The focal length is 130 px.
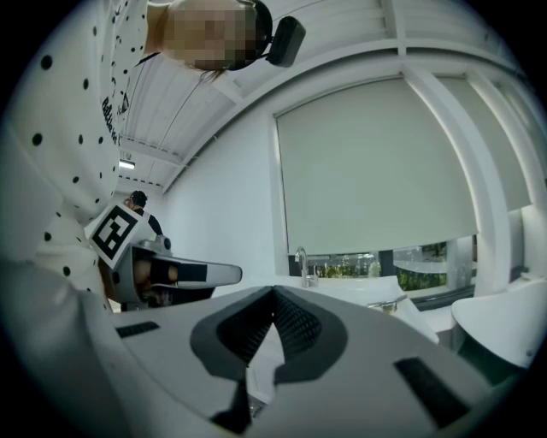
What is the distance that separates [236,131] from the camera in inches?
56.02

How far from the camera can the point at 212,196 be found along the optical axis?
4.975ft

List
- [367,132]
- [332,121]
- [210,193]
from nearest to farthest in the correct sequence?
[367,132] < [332,121] < [210,193]

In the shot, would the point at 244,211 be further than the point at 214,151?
No

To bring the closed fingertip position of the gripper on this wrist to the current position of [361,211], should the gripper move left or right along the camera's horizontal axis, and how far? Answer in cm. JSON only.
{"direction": "right", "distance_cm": 60.5}

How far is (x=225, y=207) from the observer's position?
1.333 metres

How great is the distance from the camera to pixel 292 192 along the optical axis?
3.586 ft

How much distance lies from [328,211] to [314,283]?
515mm

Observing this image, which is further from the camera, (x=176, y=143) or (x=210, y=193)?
(x=176, y=143)

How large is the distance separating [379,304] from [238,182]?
1381 mm

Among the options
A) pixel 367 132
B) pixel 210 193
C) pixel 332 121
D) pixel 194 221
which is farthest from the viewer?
pixel 194 221

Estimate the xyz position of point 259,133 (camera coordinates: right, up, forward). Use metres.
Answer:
(-0.153, 0.897, 1.173)

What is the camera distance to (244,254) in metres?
1.104

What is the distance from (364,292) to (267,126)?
5.104 feet

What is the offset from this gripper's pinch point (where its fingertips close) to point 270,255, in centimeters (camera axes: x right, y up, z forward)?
(-2.2, -20.4, 84.5)

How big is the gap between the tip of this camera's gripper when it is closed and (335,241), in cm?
88.1

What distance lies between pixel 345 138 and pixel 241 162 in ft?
3.324

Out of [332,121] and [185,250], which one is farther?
[185,250]

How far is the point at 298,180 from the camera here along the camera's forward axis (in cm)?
107.3

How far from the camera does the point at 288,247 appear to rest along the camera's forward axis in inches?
41.87

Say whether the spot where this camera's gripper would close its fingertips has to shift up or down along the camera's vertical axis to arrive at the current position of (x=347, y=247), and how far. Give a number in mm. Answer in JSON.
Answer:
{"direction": "down", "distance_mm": 129}

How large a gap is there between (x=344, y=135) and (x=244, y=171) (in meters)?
0.969

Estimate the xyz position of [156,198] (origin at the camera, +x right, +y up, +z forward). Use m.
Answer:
(-3.478, 0.689, 3.012)

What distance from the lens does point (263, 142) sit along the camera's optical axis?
3.686ft

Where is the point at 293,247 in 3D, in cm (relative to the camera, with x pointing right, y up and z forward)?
(15.8, -21.7, 103.9)

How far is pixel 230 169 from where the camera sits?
4.466ft

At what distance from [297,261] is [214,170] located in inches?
62.86
